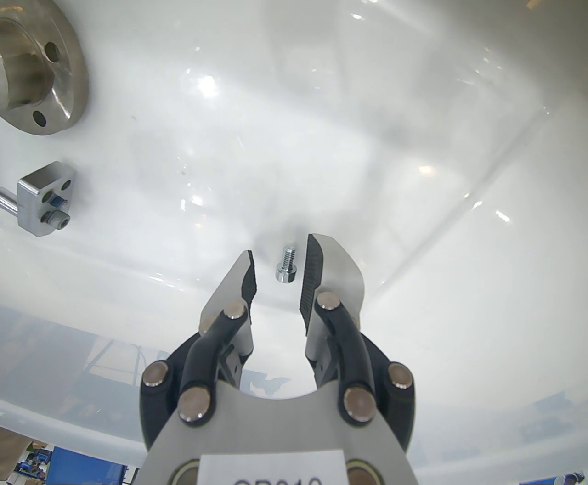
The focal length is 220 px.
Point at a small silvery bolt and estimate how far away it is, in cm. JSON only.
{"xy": [285, 265], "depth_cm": 14.4}
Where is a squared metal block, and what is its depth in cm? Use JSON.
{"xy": [47, 197], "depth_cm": 10.3}
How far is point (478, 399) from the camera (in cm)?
29.2
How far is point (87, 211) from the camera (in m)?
0.132
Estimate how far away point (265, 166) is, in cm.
10.8
